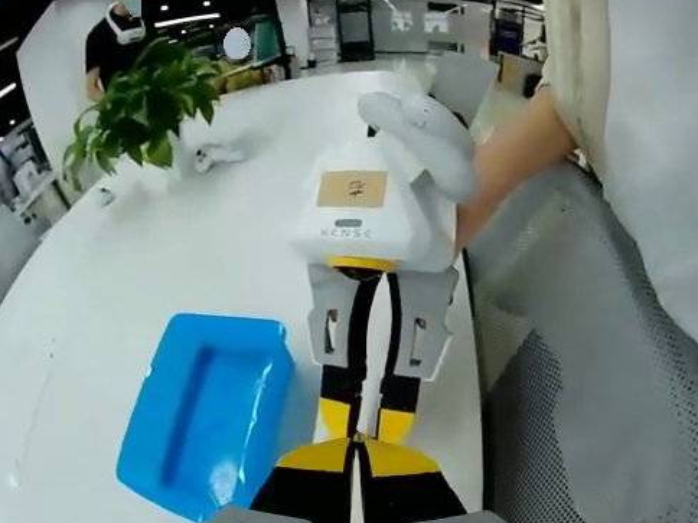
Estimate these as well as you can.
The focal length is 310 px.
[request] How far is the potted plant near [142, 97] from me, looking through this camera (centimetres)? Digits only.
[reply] 39.7
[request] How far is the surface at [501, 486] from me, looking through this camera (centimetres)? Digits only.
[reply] 18.8
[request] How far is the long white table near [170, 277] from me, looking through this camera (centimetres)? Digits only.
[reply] 37.3
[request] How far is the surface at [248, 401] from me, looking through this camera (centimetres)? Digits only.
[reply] 23.8
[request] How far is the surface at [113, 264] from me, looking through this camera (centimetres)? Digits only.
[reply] 42.1
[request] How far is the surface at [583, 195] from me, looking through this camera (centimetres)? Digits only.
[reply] 21.3
